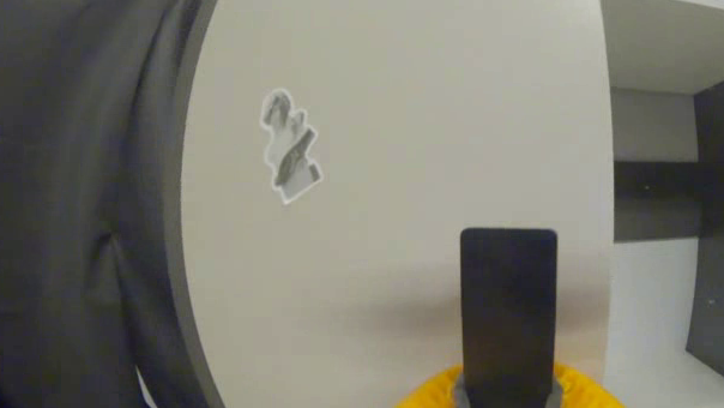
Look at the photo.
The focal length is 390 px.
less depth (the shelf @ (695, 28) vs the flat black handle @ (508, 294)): flat black handle
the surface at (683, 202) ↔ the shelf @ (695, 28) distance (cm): 27
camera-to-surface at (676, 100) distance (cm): 34
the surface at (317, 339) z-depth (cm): 22
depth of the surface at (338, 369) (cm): 22
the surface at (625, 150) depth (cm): 37
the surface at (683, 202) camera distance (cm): 35
